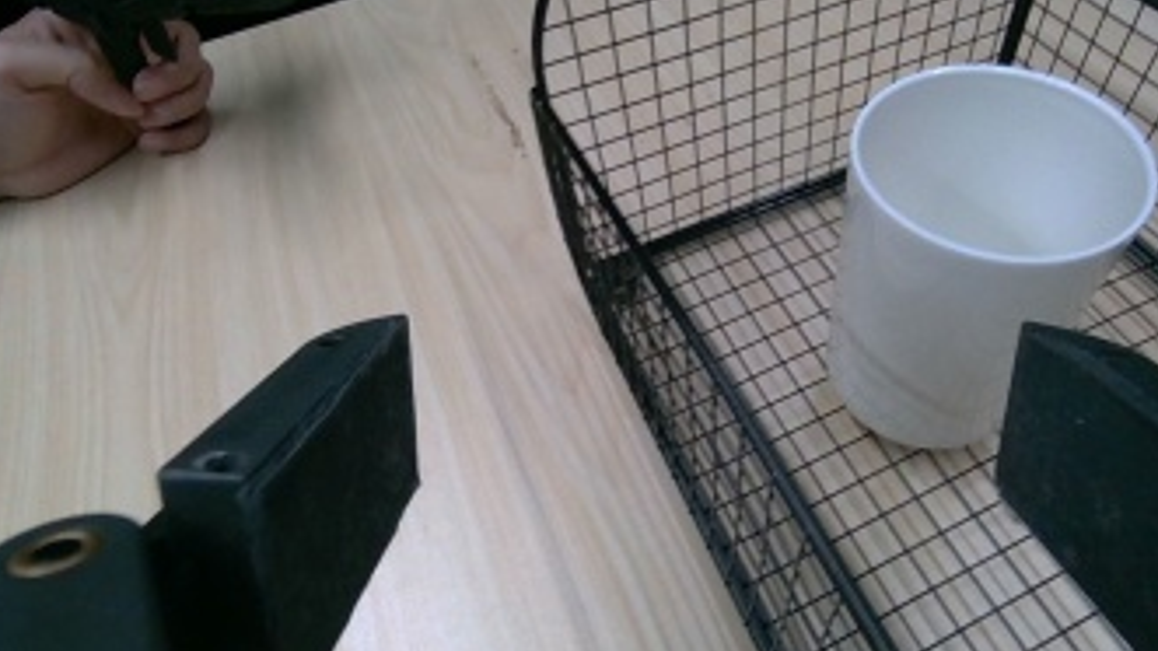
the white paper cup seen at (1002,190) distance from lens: 9.2 inches
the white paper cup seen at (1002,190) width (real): 2.7 inches
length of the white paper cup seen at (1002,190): 4.5 inches
